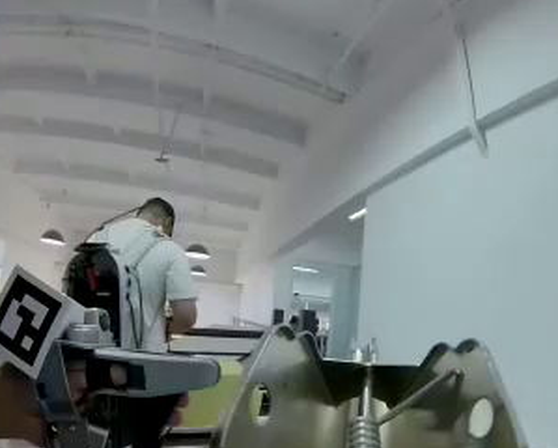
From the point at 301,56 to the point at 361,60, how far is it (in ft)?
1.892

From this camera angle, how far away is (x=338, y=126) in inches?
117.07

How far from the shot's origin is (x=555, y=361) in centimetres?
54.2

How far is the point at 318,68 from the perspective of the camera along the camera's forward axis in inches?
103.05

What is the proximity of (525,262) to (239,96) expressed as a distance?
3718 millimetres

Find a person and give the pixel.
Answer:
[142, 275]

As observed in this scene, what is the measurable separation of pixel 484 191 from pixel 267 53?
2.278 metres

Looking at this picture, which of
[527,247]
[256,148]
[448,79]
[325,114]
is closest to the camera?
[527,247]

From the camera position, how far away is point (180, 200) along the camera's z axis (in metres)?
6.384

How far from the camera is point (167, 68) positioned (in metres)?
3.347

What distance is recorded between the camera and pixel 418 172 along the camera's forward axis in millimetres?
1554

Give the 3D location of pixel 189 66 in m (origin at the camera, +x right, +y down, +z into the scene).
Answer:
(-1.089, -1.814, 3.291)

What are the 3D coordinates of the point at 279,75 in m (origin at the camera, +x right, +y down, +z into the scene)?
(-0.057, -1.468, 2.816)

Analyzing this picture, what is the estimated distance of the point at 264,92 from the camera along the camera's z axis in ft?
11.678

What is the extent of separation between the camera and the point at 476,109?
1.132m

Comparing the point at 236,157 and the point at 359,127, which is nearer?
the point at 359,127

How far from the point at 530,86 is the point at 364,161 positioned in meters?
1.386

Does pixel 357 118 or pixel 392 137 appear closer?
pixel 392 137
